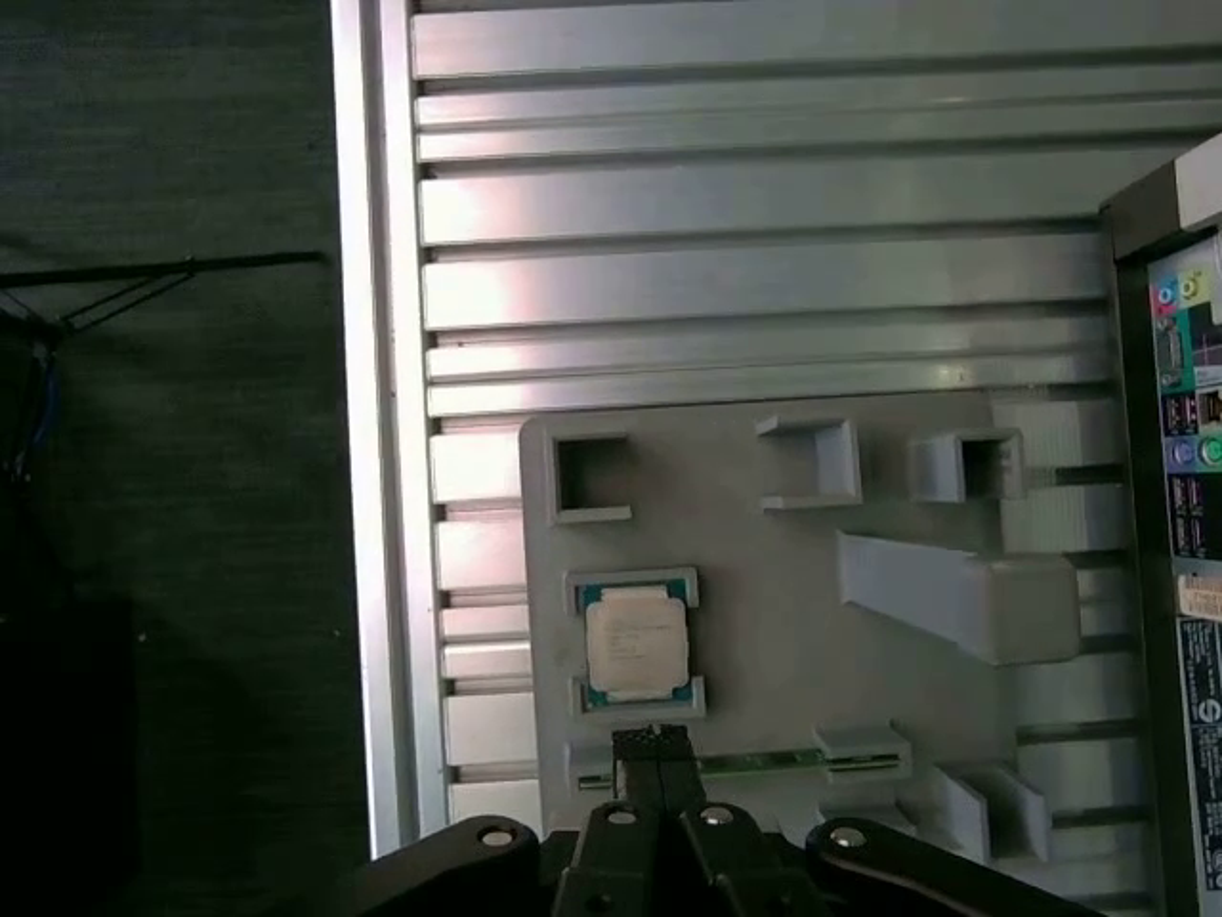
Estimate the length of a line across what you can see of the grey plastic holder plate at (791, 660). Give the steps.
True size ≈ 15.6 cm
Opposite edges: (753, 404), (776, 749)
Size in pixels = sqrt((776 - 753)^2 + (749 - 404)^2) = 346 px
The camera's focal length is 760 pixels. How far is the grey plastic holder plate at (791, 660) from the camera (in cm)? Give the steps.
Depth = focal length * true size / size in pixels = 760 * 15.6 / 346 = 34.3 cm
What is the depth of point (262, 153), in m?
1.217
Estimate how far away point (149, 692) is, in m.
1.166
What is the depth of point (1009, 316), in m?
0.357
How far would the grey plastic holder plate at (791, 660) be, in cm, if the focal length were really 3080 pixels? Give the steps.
Depth = focal length * true size / size in pixels = 3080 * 15.6 / 346 = 138.9 cm
